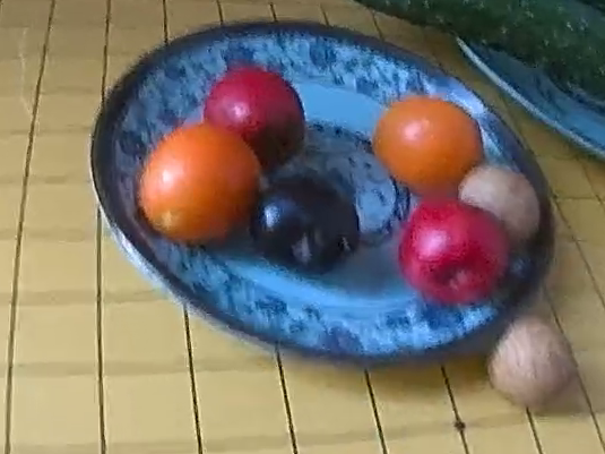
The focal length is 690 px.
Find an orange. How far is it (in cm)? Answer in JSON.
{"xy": [197, 185], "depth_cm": 17.5}
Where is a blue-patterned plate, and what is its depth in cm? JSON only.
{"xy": [361, 313], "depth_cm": 19.3}
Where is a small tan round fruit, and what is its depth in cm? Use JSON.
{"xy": [530, 363], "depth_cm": 17.7}
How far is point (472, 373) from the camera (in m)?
0.195
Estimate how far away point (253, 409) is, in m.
0.175
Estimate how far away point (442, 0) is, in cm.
24.1
